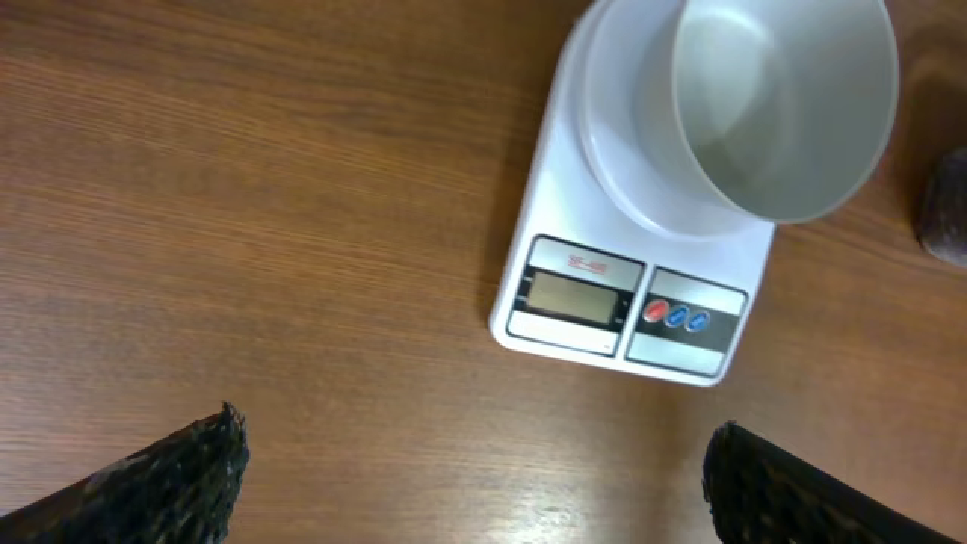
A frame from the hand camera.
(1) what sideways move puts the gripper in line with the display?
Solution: right 0.045 m
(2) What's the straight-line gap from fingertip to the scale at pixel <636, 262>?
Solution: 0.195 m
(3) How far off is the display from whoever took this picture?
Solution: 0.261 m
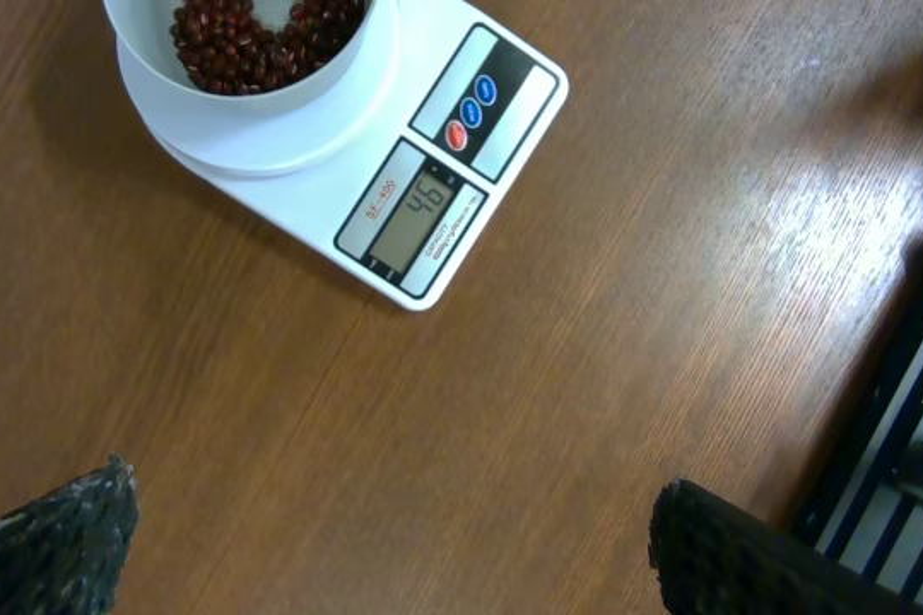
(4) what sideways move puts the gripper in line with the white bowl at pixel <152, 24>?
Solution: left 0.118 m
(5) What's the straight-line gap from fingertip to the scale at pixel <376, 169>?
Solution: 0.221 m
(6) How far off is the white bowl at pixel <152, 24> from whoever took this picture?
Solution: 0.260 m
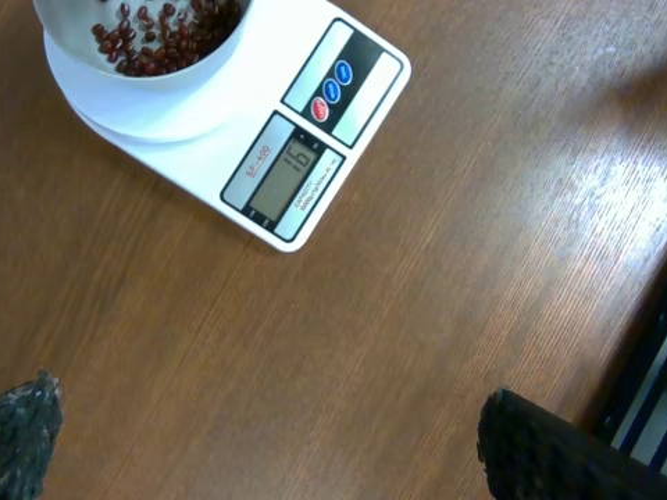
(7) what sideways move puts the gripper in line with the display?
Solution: right 0.013 m
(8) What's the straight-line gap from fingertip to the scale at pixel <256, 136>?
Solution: 0.221 m
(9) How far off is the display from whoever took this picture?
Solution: 0.292 m
